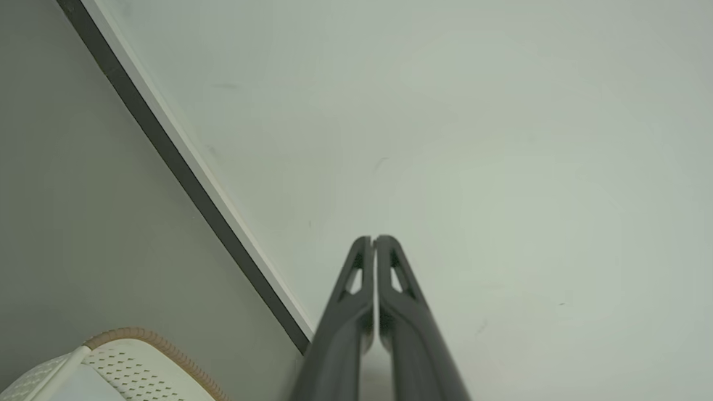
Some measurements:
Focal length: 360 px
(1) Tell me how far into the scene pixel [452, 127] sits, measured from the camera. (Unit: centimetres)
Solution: 55.8 cm.
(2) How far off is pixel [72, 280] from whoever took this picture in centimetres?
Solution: 45.8 cm.
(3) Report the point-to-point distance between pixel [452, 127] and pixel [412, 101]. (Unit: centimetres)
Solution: 7.5 cm.
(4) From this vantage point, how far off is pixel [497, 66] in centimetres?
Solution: 50.8 cm.
